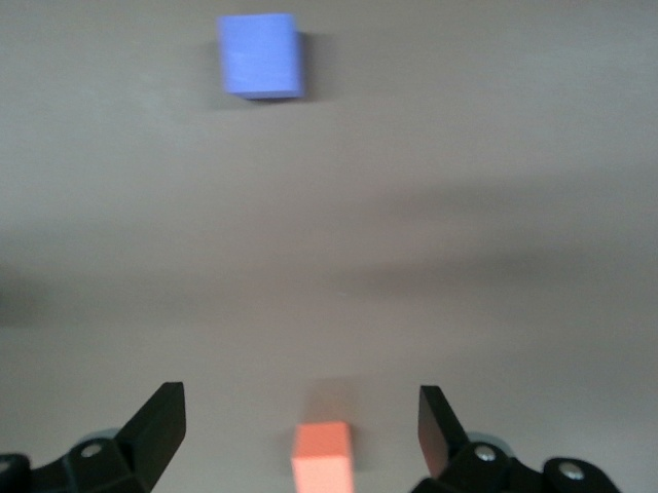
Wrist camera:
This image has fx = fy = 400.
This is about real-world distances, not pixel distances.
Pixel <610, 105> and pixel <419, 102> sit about 0.191 meters from each other.
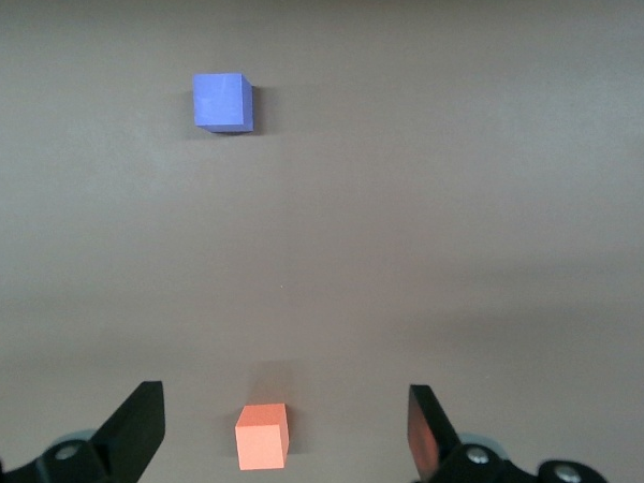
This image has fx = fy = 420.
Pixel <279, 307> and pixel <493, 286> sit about 0.299 meters from each other.
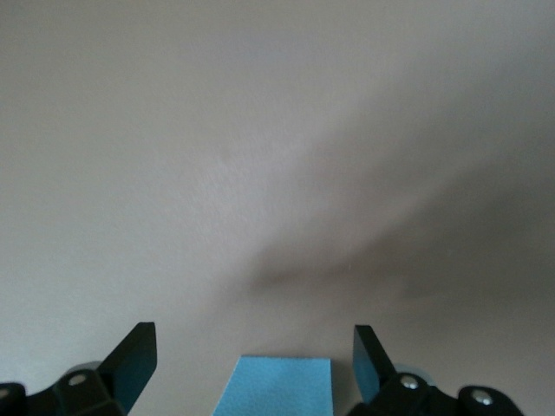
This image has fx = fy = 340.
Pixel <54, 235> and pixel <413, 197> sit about 0.245 meters from each other.
